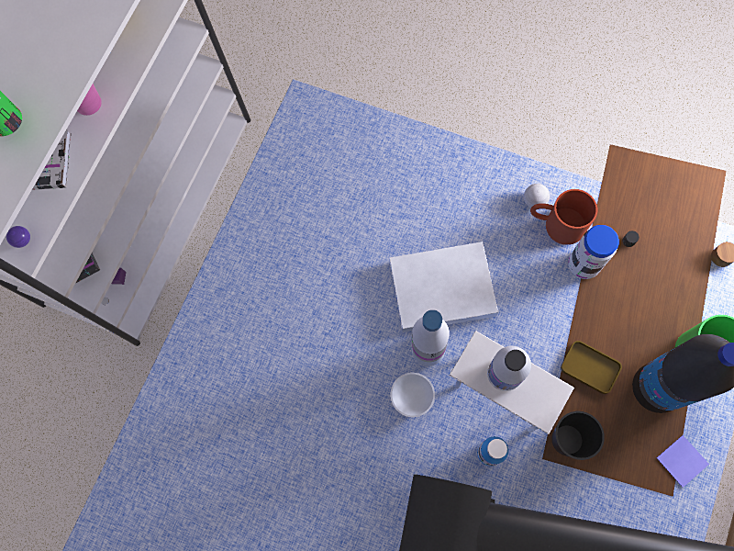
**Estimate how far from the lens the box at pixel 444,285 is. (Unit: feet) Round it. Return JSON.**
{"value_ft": 4}

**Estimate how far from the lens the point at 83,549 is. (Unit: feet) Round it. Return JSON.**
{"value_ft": 4}

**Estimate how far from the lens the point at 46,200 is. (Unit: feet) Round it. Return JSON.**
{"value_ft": 5}

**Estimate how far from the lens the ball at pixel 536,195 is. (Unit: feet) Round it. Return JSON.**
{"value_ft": 4}

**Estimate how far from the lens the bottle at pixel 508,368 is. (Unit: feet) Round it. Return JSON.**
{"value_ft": 4}

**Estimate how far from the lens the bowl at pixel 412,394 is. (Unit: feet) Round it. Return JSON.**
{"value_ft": 4}

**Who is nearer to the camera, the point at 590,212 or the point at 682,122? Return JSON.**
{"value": "point at 590,212"}

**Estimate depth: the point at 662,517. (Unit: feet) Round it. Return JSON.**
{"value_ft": 4}

